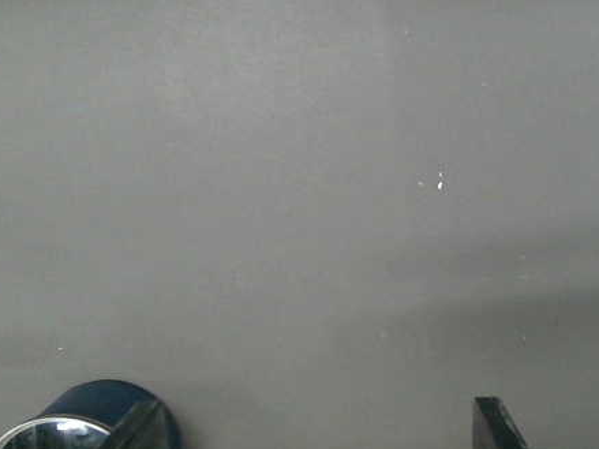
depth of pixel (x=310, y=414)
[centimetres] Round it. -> 57
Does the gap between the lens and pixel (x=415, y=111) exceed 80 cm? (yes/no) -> no
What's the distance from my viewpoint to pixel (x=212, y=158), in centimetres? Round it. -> 54
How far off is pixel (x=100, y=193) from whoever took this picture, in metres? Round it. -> 0.56
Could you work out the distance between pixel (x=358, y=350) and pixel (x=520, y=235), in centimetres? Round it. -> 20
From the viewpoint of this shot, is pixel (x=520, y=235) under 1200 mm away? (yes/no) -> yes
